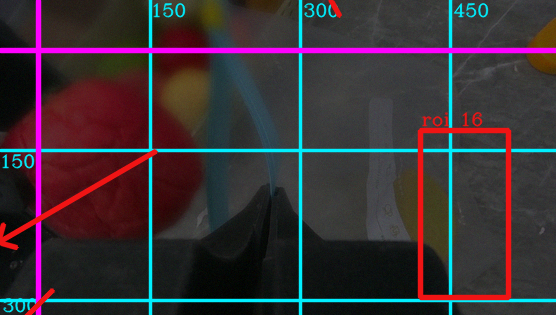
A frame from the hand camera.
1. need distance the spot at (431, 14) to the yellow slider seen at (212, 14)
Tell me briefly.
approx 344 millimetres
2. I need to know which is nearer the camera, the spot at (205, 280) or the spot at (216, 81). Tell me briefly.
the spot at (205, 280)
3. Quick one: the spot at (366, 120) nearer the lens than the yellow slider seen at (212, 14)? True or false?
false
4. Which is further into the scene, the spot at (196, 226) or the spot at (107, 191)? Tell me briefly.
Looks like the spot at (196, 226).
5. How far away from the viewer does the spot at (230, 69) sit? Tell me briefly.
Its depth is about 140 millimetres.
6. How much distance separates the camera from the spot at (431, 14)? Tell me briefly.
370 millimetres, roughly.
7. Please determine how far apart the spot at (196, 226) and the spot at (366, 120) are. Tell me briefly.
They're about 248 millimetres apart.
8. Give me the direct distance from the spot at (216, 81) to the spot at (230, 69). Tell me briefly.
Best guess: 13 millimetres.
